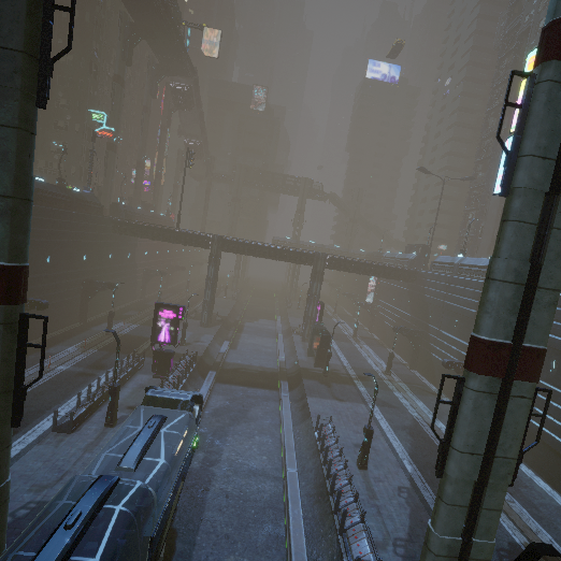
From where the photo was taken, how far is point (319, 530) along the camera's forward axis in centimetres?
1566

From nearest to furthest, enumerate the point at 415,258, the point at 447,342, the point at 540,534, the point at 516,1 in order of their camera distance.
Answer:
the point at 540,534, the point at 447,342, the point at 415,258, the point at 516,1

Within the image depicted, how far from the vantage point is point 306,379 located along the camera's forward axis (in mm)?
32244

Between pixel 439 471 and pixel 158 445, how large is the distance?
1122 cm

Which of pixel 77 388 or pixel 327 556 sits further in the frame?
pixel 77 388

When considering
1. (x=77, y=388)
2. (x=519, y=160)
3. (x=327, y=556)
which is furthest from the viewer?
(x=77, y=388)

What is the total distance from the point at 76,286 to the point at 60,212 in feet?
27.8

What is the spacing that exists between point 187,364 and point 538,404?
25.7 meters

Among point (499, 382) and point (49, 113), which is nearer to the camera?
point (499, 382)

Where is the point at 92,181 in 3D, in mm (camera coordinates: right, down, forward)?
(-30603, -16162, 58081)

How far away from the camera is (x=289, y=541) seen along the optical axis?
1504 centimetres

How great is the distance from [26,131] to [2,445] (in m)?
8.83

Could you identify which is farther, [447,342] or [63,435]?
[447,342]

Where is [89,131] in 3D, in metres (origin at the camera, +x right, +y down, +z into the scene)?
(-28.52, -22.23, 53.44)

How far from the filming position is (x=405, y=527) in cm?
1561

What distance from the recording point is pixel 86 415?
20.6 m

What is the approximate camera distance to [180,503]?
54.5 feet

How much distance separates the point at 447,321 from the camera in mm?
35782

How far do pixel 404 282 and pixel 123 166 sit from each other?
187 ft

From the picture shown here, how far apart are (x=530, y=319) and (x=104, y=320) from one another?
42.1m

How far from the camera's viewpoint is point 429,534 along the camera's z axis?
36.0 feet

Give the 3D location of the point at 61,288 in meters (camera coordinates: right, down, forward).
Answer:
(-21.52, 0.87, 34.83)

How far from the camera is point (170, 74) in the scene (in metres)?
60.1
